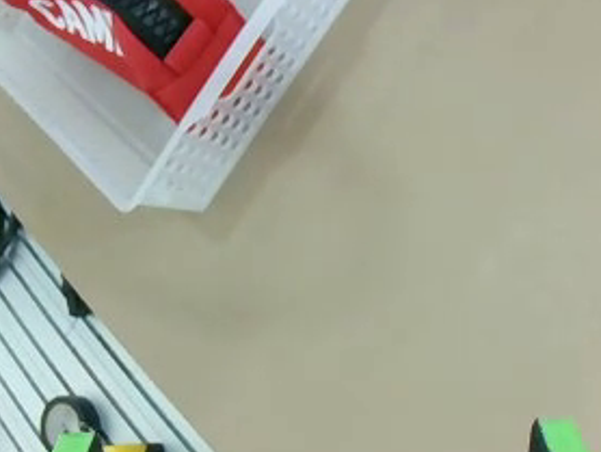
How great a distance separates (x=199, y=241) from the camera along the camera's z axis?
1.589 ft

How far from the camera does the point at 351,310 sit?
16.89 inches

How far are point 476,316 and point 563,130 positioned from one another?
0.11 m

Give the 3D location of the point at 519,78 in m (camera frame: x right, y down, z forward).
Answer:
(0.117, -0.078, 0.404)

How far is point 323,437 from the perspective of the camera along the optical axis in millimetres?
424

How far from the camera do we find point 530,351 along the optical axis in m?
0.38

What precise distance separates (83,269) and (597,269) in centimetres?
33.6

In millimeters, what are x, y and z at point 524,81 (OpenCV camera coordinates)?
(119, -77, 402)

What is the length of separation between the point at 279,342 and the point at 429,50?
0.19 metres

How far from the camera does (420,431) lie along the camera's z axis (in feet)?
1.31

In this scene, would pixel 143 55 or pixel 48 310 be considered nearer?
pixel 143 55

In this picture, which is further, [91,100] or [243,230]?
[91,100]

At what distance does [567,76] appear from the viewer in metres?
0.39

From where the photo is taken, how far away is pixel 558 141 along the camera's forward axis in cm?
38.9

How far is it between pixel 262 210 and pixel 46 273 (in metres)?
0.35

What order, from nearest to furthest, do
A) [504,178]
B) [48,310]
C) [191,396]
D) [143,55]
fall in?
[504,178] → [143,55] → [191,396] → [48,310]

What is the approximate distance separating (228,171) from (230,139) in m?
0.03

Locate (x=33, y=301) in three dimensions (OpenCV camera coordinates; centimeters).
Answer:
(-26.0, 7.4, 73.6)

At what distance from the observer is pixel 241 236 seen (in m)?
0.47

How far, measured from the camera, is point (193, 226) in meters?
0.49

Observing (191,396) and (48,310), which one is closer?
(191,396)

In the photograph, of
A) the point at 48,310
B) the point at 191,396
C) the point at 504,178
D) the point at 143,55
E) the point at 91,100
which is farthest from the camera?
the point at 48,310

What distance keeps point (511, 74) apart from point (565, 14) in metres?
0.04
